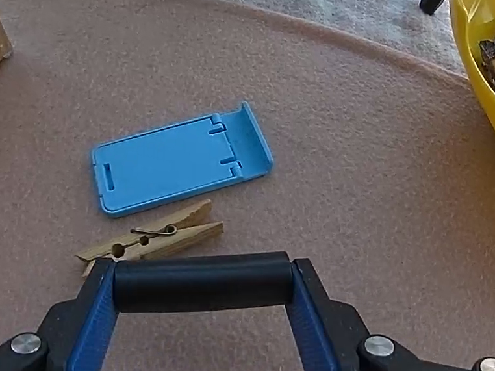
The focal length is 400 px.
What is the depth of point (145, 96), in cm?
20.2
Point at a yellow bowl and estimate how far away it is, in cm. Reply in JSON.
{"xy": [480, 17], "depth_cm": 18.6}
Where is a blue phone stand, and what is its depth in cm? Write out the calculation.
Position in the image: (180, 161)
Edges: (95, 186), (263, 136)
Apparent size = √((263 - 95)² + (186 - 136)²) = 175 px
Actual size ≈ 7.8 cm
Distance from the camera = focal length × actual size / apparent size = 400 × 7.8 / 175 = 17.8 cm
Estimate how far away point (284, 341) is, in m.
0.14
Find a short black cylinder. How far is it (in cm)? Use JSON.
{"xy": [203, 291], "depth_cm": 11.5}
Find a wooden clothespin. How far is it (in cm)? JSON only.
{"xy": [153, 238], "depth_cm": 15.5}
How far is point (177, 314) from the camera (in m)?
0.15
